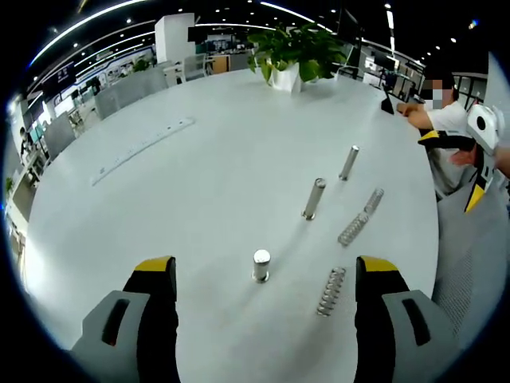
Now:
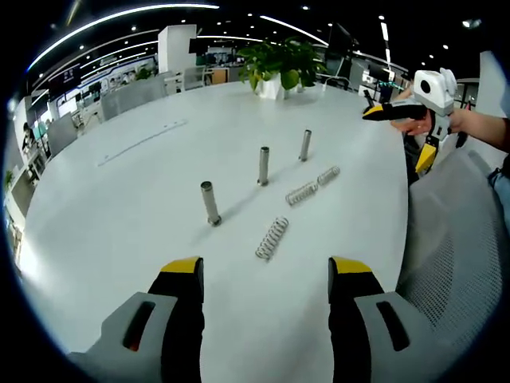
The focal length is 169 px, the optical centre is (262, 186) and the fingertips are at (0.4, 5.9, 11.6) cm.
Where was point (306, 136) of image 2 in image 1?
[352, 154]
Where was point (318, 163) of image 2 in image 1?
[359, 182]
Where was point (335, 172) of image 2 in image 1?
[380, 195]
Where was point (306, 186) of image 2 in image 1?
[356, 220]
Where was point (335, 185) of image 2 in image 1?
[380, 210]
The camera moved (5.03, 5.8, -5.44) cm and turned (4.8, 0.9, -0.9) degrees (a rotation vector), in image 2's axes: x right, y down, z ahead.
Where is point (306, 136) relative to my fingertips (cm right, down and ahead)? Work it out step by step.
Match in image 1: (352, 154)
Lens distortion: too large to triangulate
Depth by eye ≈ 26.8 cm
Right of the camera ≈ 7.4 cm
Down from the camera ≈ -8.4 cm
From the fingertips = (right, down, depth) − fingertips = (7.4, -8.4, 26.8) − (0.4, 5.9, 11.6) = (7.0, -14.3, 15.2) cm
Between the fingers? no
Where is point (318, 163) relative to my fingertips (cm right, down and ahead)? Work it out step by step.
Match in image 1: (359, 182)
Lens distortion: too large to triangulate
Depth by eye ≈ 29.8 cm
Right of the camera ≈ 10.3 cm
Down from the camera ≈ -4.2 cm
From the fingertips = (right, down, depth) − fingertips = (10.3, -4.2, 29.8) − (0.4, 5.9, 11.6) = (9.9, -10.1, 18.2) cm
Between the fingers? no
